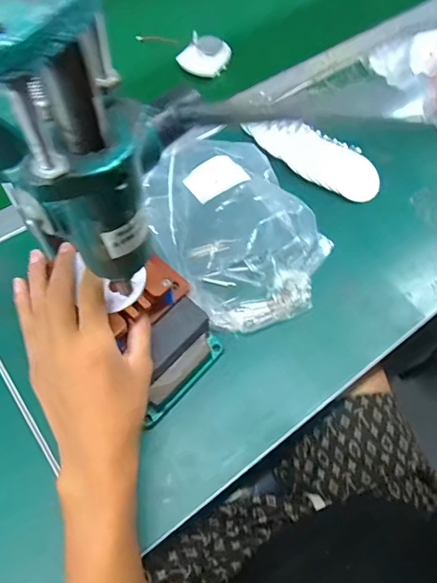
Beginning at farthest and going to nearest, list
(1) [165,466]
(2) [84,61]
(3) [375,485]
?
1. (3) [375,485]
2. (1) [165,466]
3. (2) [84,61]

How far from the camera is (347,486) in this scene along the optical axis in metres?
0.533

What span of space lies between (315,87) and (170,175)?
29.3 cm

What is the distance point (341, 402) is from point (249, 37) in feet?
4.069

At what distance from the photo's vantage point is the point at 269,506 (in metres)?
0.523

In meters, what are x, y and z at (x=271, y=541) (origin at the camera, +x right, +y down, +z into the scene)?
(0.059, 0.279, 0.489)

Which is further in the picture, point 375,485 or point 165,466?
point 375,485

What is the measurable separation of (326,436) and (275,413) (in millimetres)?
176

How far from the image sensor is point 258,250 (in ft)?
1.599

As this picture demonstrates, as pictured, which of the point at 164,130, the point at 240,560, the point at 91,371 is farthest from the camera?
the point at 240,560

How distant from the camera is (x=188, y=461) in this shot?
394 mm

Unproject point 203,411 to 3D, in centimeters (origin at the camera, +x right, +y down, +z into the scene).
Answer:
(-1.4, 11.2, 40.8)

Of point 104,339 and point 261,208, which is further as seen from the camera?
point 261,208

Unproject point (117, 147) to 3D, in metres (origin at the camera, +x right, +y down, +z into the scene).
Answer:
(-0.046, -0.065, 0.198)

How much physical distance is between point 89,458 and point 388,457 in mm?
383

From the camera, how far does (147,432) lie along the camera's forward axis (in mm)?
397

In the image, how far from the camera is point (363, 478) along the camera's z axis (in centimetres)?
52.8

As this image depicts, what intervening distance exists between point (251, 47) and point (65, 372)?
1381mm

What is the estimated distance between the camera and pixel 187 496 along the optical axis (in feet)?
1.255

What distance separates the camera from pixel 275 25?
1.348 meters

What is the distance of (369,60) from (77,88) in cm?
59.6

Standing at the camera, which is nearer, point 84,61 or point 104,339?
point 84,61

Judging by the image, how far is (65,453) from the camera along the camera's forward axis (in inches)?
12.34
